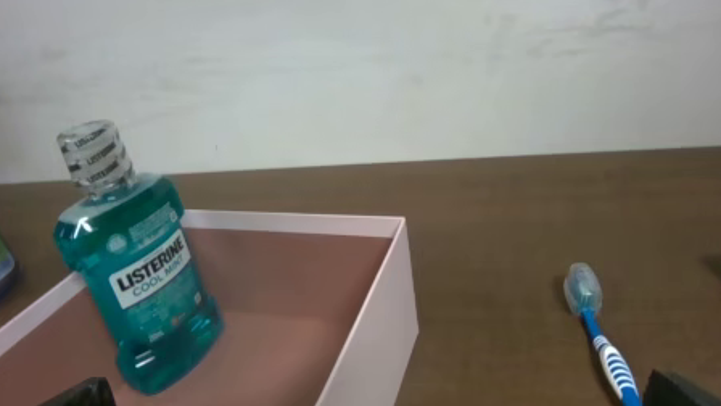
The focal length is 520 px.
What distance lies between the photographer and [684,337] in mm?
325

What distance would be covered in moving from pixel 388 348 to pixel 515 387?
0.274 ft

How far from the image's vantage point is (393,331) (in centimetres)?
30.6

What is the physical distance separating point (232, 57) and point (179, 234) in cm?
34.4

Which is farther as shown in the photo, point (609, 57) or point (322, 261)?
point (609, 57)

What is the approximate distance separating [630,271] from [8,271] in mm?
551

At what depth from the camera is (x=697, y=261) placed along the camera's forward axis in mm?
391

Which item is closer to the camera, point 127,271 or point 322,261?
point 127,271

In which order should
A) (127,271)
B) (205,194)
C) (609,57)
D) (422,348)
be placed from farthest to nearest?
(205,194), (609,57), (422,348), (127,271)

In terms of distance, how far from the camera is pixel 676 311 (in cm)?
34.7

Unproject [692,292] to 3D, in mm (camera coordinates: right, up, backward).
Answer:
(234, -63, -361)

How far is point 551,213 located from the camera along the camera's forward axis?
48.5cm

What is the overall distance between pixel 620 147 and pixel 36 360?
22.67 inches

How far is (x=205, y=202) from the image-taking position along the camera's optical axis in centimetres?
62.1

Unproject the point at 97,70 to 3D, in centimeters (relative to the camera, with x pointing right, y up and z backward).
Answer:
(-33.3, 16.8, -66.5)

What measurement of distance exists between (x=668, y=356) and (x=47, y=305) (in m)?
0.374

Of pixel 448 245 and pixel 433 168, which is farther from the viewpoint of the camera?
pixel 433 168

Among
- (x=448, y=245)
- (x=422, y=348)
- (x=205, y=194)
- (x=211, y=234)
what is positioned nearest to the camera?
(x=422, y=348)

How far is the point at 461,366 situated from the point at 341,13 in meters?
0.401

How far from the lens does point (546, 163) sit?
58.3cm

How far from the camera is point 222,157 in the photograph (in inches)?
27.20

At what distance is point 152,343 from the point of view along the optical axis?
330 mm

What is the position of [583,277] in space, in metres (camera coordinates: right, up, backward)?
(0.154, -0.052, -0.357)
